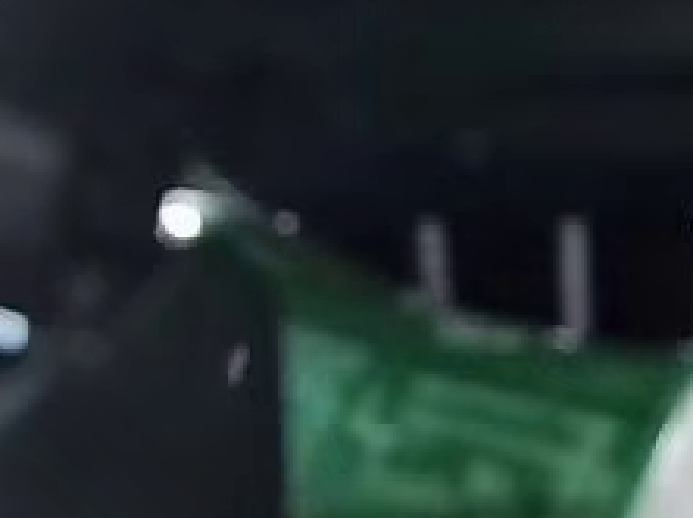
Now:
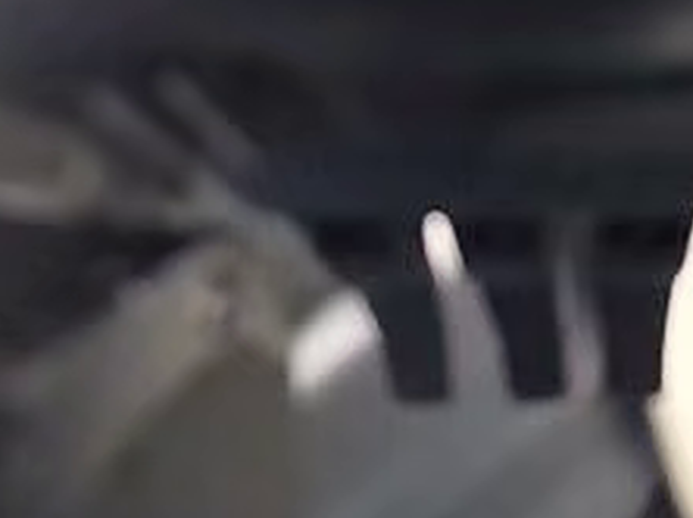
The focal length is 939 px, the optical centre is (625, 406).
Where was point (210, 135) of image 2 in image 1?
on the gripper
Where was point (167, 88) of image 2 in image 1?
on the gripper
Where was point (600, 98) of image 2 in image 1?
on the gripper
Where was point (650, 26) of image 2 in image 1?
on the gripper
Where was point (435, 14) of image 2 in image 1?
on the gripper
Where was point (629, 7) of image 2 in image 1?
on the gripper
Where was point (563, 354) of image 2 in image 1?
on the gripper
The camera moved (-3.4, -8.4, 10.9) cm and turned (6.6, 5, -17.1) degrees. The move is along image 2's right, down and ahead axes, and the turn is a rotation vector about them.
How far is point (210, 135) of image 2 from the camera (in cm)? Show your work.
In image 1: it moves with the camera, so can't triangulate
Estimated depth ≈ 6.1 cm
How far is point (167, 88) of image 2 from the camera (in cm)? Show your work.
In image 1: it moves with the camera, so can't triangulate
Estimated depth ≈ 5.7 cm
